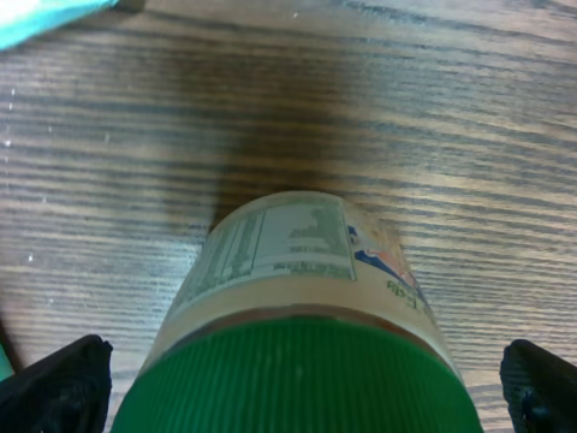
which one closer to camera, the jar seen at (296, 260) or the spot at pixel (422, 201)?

the jar seen at (296, 260)

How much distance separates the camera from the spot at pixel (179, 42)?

10.3 cm

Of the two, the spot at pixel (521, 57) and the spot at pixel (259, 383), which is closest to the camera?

the spot at pixel (259, 383)

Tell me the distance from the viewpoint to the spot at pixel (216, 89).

10.8 cm

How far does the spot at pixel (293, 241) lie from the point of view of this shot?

8.6 cm

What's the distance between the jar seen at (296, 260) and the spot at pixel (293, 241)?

0.8 cm

